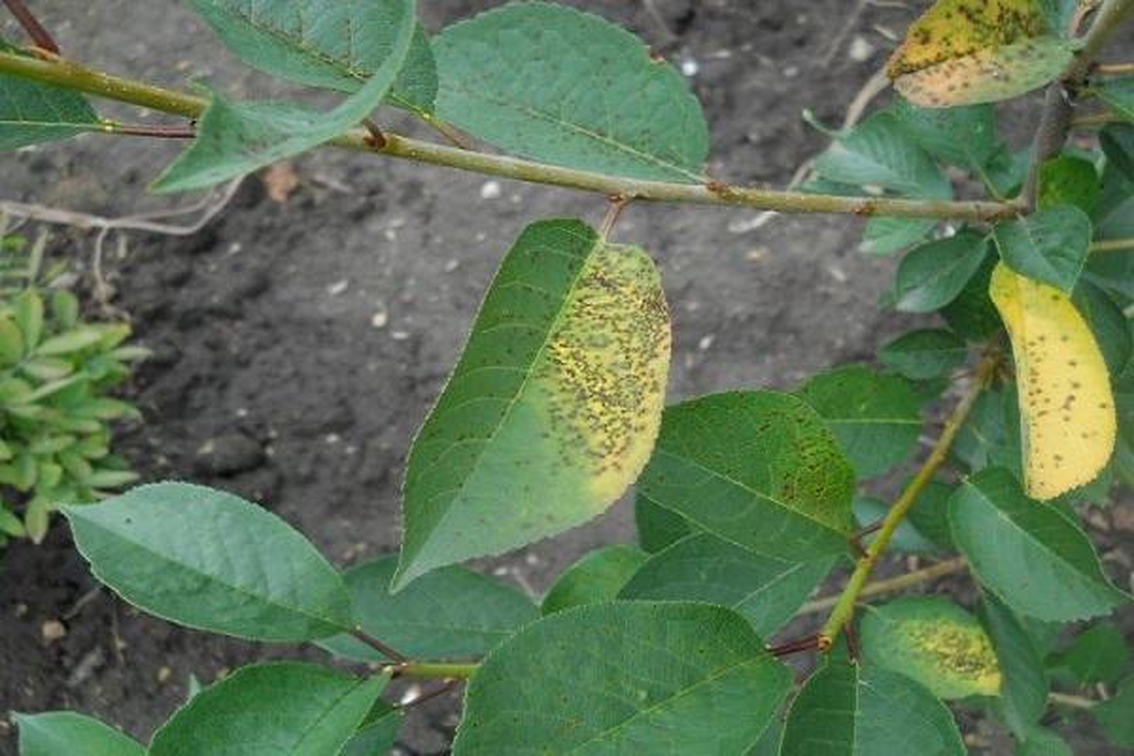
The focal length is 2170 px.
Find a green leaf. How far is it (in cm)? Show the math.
Pixel: (539, 399)
Edges: (395, 588), (630, 248)
Apparent size = √((630 − 395)² + (588 − 248)²) = 413 px
Real size ≈ 9.4 cm
Distance = focal length × real size / apparent size = 2170 × 9.4 / 413 = 49.4 cm
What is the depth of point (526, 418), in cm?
49.1
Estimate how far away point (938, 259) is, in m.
0.700
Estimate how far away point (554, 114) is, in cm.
56.9
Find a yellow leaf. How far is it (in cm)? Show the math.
Pixel: (1055, 386)
Edges: (1029, 278), (1078, 486)
Apparent size = √((1078 − 1029)² + (486 − 278)²) = 214 px
Real size ≈ 5.6 cm
Distance = focal length × real size / apparent size = 2170 × 5.6 / 214 = 56.8 cm
